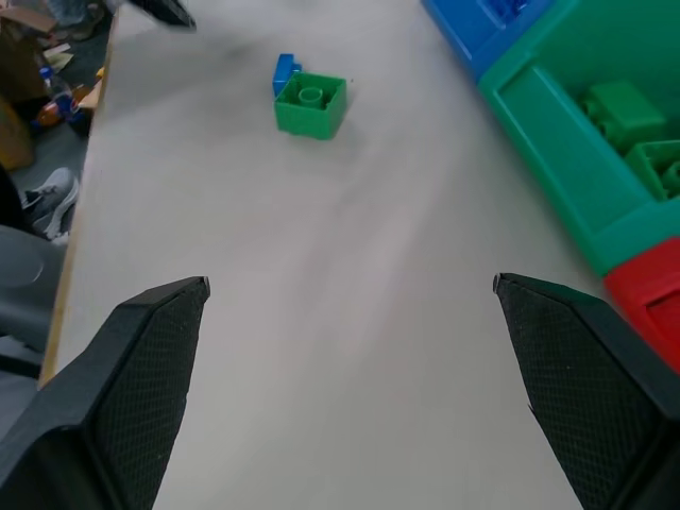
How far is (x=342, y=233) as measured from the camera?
0.695 feet

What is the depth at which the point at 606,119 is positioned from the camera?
0.185 metres

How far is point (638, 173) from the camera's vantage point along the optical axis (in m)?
0.164

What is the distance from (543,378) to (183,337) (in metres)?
0.072

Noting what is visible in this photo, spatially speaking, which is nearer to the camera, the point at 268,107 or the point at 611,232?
the point at 611,232

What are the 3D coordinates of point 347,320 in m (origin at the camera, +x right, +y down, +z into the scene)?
(0.006, 0.030, 0.188)

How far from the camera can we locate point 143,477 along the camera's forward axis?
2.67 inches

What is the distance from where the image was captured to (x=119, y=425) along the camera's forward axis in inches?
2.41

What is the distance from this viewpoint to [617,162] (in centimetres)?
15.3

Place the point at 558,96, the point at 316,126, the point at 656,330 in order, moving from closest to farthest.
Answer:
the point at 656,330
the point at 558,96
the point at 316,126

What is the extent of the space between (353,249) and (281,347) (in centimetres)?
6.0

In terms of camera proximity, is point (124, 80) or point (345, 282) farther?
point (124, 80)

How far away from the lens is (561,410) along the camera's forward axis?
0.245 ft

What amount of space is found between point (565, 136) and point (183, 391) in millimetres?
168

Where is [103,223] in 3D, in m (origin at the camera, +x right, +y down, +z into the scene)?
(-0.122, -0.016, 0.222)

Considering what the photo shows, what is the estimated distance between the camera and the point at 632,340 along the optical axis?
0.217 ft

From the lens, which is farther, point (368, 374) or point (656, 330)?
point (368, 374)

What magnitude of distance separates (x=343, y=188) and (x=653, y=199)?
0.135 meters

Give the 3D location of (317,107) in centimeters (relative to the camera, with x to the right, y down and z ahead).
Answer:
(-0.9, -8.2, 23.7)

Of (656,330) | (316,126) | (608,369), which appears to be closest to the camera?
(608,369)

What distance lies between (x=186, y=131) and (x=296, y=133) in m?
0.069

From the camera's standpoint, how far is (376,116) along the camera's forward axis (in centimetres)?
25.6

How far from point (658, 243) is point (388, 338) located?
0.336 feet
